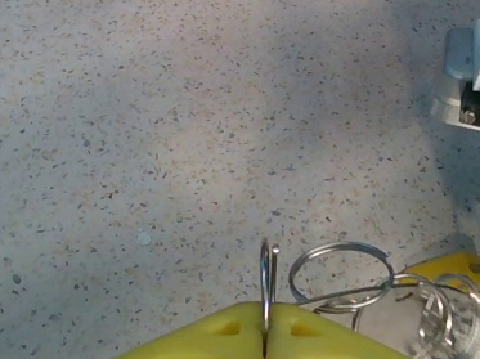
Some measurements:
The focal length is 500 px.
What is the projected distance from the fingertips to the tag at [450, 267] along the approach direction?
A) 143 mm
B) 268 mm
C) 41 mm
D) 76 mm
A) 143 mm
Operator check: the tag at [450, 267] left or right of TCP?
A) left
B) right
B) right
